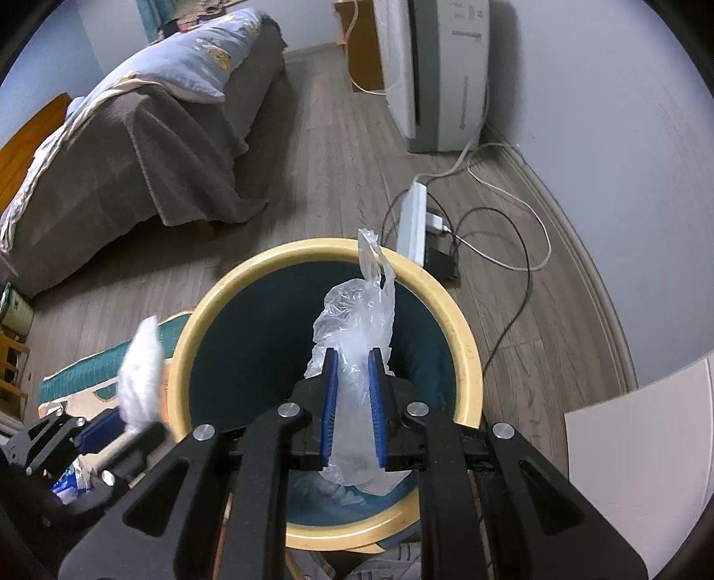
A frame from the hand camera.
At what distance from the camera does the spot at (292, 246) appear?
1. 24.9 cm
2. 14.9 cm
1

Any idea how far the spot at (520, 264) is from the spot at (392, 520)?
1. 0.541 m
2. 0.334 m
1

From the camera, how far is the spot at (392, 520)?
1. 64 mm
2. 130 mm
2

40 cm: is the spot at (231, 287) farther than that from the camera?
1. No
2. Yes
1

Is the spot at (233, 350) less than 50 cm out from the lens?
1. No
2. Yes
2

